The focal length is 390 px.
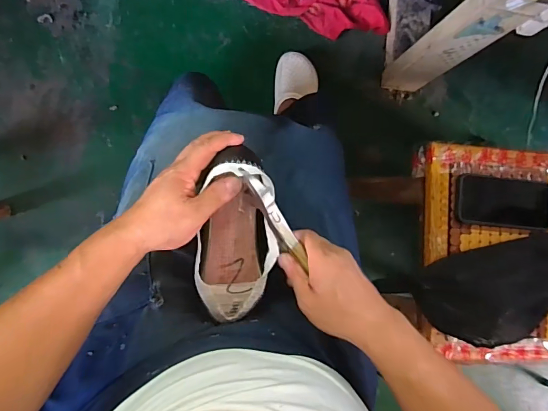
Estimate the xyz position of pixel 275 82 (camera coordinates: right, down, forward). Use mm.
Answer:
(4, -333, 1065)

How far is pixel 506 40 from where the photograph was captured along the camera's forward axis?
1.201 metres

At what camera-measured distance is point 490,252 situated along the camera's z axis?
0.580 m

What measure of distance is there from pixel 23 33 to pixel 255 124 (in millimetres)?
775

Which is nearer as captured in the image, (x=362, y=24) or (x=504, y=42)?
(x=362, y=24)

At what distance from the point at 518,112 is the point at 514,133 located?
0.220 feet

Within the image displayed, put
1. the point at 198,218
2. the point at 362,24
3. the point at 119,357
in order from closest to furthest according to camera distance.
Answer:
the point at 198,218 < the point at 119,357 < the point at 362,24

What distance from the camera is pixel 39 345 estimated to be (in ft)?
1.056

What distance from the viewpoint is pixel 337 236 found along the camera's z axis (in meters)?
0.526

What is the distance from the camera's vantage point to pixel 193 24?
104.7 centimetres

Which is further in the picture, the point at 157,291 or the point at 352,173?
the point at 352,173

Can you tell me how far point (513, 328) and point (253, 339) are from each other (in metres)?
0.405

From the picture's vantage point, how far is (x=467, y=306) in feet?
1.916

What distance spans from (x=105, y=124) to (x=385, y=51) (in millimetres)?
773

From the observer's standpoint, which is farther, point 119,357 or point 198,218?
point 119,357

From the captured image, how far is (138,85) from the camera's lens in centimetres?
101.7

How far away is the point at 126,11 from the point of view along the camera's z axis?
1.021m

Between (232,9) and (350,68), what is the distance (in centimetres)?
35.9

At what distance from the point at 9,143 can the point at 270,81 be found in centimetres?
66.9

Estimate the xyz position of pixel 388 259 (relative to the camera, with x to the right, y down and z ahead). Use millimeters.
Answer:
(316, 150, 1101)

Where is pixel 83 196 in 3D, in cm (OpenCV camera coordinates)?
(-48.6, -2.4, 99.7)

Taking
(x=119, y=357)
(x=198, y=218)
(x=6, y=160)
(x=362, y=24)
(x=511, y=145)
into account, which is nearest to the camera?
(x=198, y=218)

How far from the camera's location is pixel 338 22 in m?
1.075
